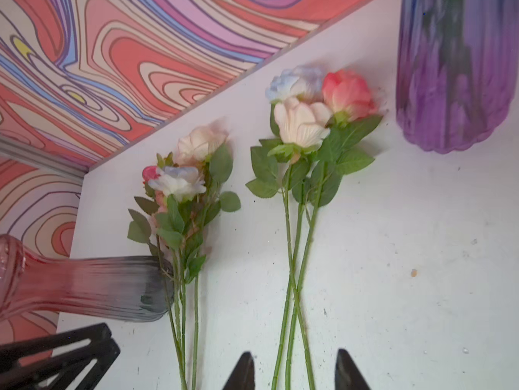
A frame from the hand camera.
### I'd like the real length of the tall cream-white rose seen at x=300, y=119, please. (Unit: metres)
0.074

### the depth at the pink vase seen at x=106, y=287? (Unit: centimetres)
35.4

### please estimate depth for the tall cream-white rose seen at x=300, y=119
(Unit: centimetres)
32.9

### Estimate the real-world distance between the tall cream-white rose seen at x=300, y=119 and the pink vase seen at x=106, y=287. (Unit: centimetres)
33.8

